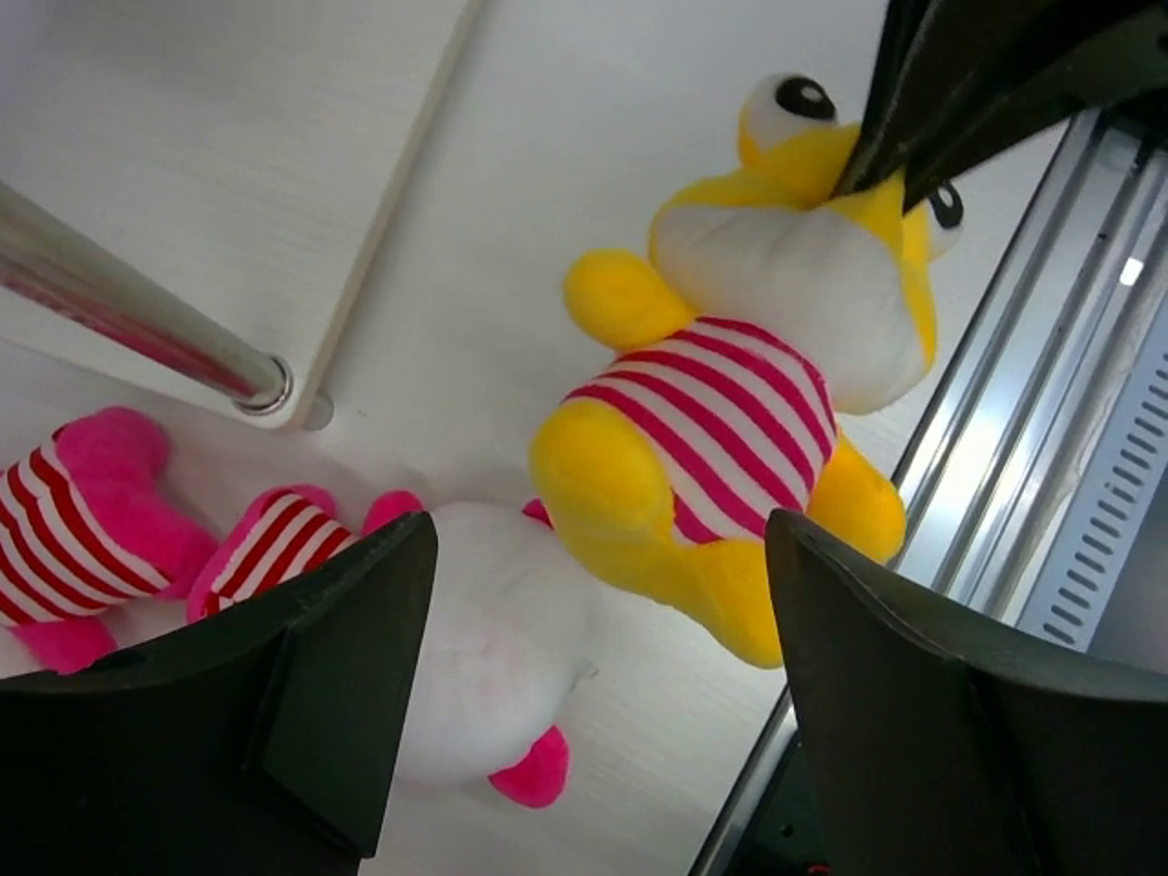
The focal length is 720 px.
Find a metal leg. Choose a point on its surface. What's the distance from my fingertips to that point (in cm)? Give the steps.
Where the fingertips would meet: at (597, 531), depth ≈ 14.9 cm
Metal leg: at (137, 311), depth ≈ 22.6 cm
Forward = object depth - fingertip depth = 22.6 - 14.9 = 7.7 cm
Right of the fingertips ≈ -14.7 cm
Down from the fingertips ≈ -6.0 cm
Total distance = sqrt(forward^2 + right^2 + down^2) = sqrt(7.7^2 + (-14.7)^2 + (-6.0)^2) = 17.6 cm
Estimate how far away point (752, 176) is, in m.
0.24
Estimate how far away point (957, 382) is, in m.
0.41
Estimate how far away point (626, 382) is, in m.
0.21
